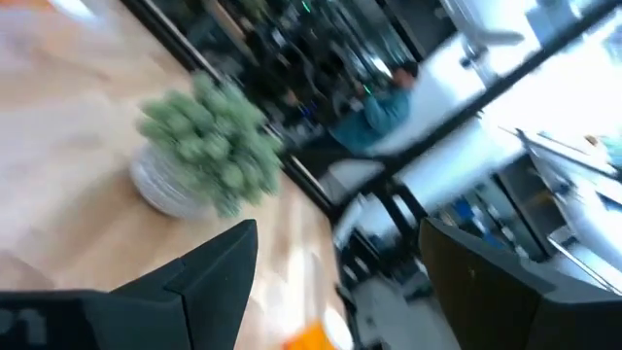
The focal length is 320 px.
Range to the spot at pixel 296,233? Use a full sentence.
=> The camera sees the spot at pixel 296,233 at a depth of 60.6cm.
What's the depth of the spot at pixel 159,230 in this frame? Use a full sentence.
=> Seen from the camera, the spot at pixel 159,230 lies at a depth of 31.7cm.
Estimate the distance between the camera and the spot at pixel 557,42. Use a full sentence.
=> From the lens, the spot at pixel 557,42 is about 68.3cm away.
